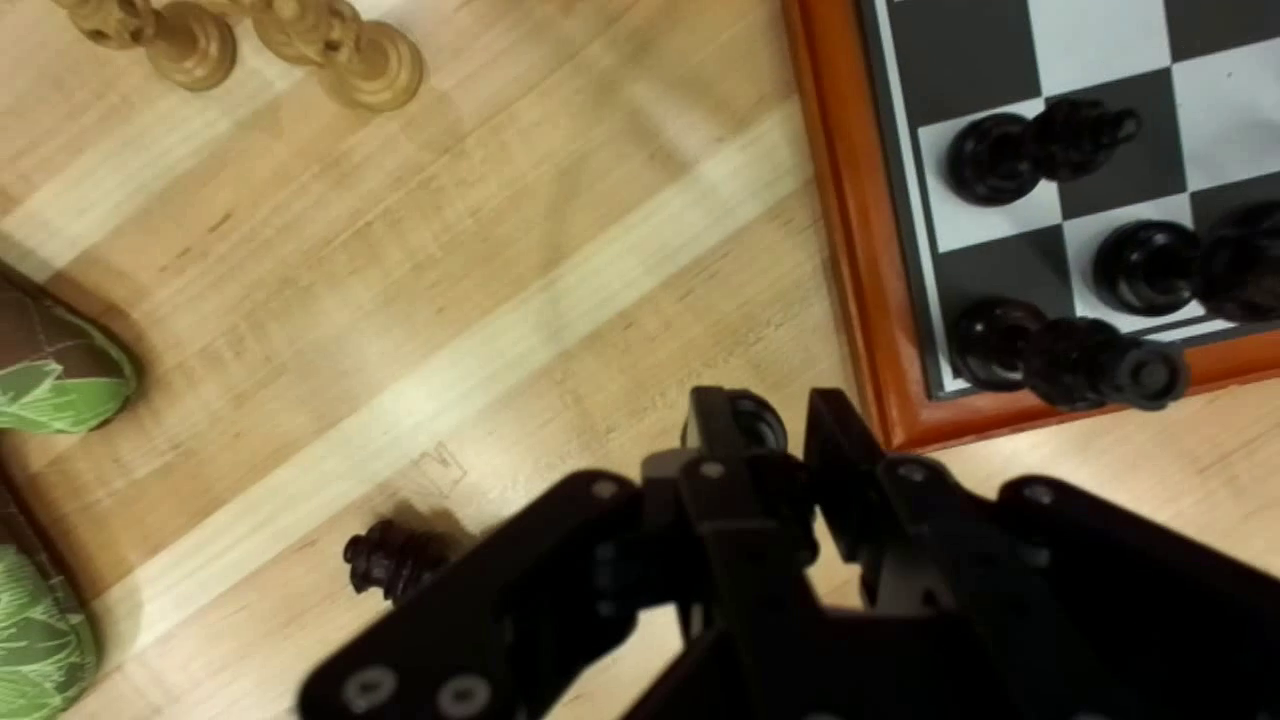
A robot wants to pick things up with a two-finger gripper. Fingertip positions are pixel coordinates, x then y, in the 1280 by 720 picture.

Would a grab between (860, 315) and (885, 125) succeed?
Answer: No

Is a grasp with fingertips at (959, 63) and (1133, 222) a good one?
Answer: Yes

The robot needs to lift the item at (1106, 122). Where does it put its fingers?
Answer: [[1025, 76], [1064, 222]]

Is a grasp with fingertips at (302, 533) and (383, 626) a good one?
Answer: No

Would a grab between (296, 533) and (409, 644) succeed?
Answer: No

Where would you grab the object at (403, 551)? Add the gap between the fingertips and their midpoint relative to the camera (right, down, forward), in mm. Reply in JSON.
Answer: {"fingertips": [[357, 498], [430, 597]], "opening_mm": 47, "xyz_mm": [-93, 71, 275]}

